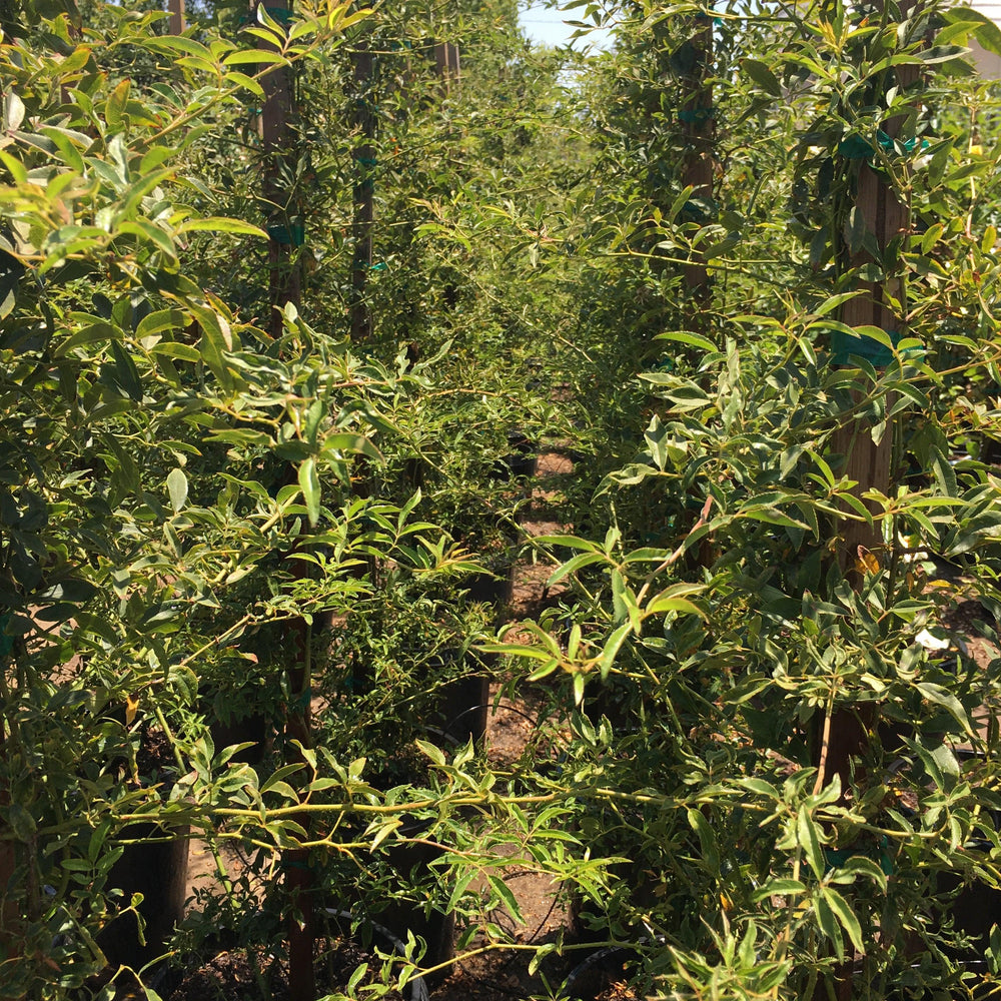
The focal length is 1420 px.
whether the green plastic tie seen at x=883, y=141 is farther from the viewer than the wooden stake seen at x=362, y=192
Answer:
No.
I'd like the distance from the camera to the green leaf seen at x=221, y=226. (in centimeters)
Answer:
97.4 centimeters.
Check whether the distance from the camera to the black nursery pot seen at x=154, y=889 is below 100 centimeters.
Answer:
No.
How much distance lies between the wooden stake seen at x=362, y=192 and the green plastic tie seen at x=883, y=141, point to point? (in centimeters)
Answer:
84.8 centimeters.
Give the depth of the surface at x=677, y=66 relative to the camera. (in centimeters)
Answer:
170.3 centimeters.
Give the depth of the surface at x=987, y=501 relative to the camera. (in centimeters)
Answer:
113.0 centimeters.
